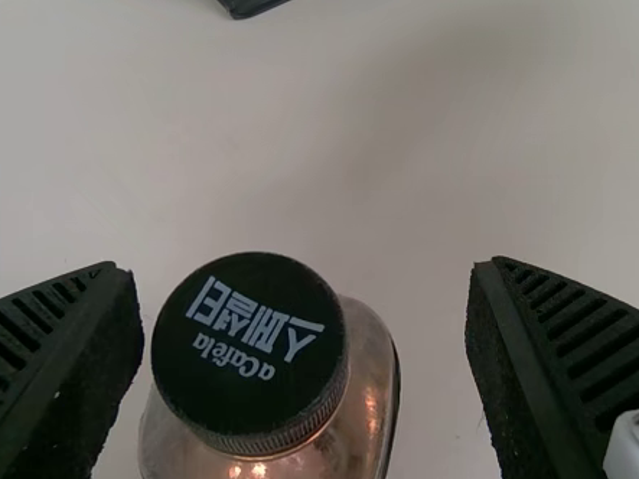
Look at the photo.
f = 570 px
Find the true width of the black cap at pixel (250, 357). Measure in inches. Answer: 1.5 inches.
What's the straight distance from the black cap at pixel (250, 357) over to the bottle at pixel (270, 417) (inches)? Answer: 0.5 inches.
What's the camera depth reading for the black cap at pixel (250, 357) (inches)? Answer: 4.2 inches.
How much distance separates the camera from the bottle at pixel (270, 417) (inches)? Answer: 4.0 inches.
